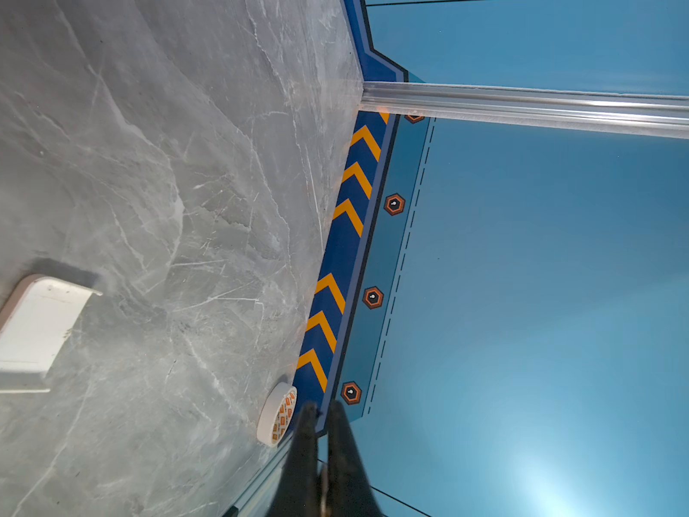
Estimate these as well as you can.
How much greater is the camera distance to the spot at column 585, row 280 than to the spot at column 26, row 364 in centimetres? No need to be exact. 41
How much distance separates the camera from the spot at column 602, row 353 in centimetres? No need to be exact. 54
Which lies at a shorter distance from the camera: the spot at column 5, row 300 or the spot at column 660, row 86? spot at column 5, row 300
